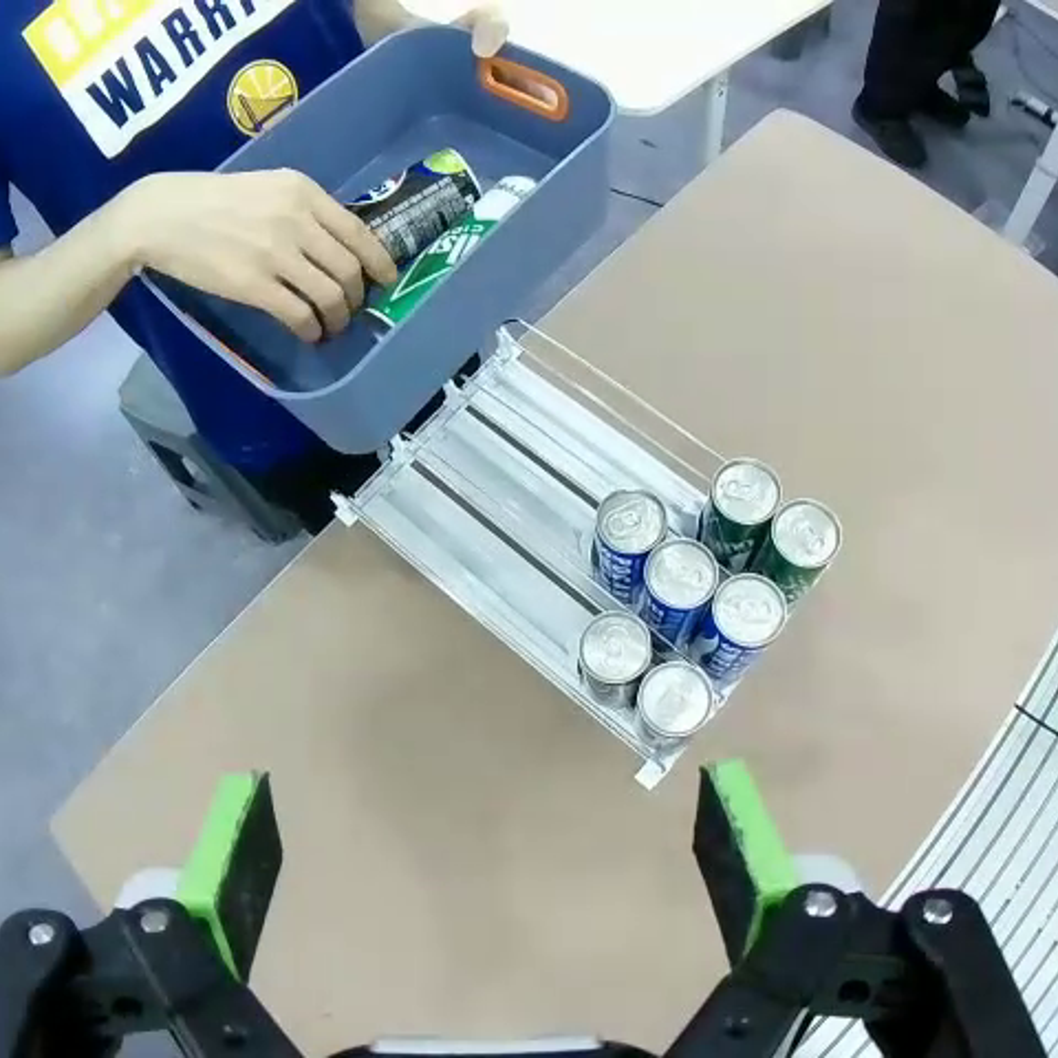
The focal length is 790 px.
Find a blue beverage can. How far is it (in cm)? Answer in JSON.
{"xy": [746, 616], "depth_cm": 51.8}
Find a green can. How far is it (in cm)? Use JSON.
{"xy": [805, 534], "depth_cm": 53.3}
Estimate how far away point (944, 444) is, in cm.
68.5
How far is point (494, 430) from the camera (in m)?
0.748
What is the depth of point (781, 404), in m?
0.721
